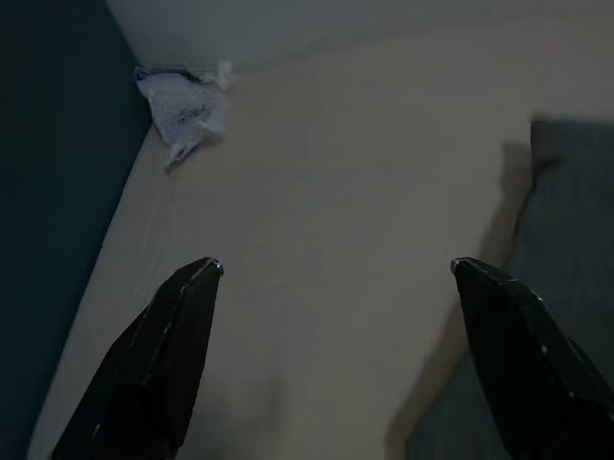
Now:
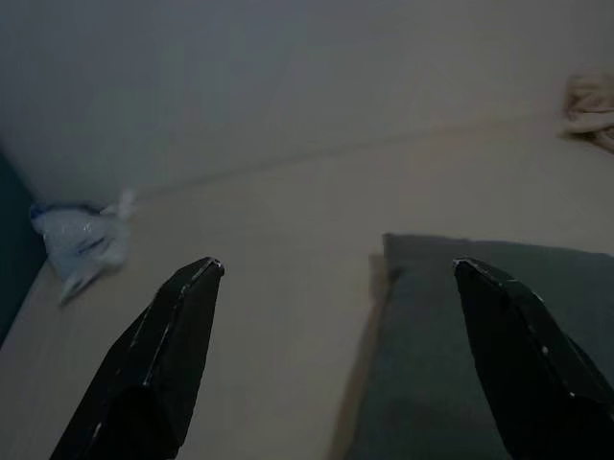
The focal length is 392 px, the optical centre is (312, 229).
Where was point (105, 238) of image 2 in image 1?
[205, 107]
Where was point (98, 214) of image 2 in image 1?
[198, 82]
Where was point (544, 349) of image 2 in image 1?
on the gripper
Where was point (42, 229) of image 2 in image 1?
[147, 93]
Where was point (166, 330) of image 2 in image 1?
on the gripper
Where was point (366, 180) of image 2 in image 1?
[503, 55]
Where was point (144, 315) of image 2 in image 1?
on the gripper
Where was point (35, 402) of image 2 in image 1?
[150, 255]
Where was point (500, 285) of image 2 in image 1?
on the gripper
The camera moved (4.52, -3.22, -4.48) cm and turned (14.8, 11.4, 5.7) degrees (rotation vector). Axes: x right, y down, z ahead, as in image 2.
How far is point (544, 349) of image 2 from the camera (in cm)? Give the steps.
Match in image 1: it moves with the camera, so can't triangulate
Depth ≈ 7.2 cm
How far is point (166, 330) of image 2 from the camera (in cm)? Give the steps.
Match in image 1: it moves with the camera, so can't triangulate
Depth ≈ 7.5 cm
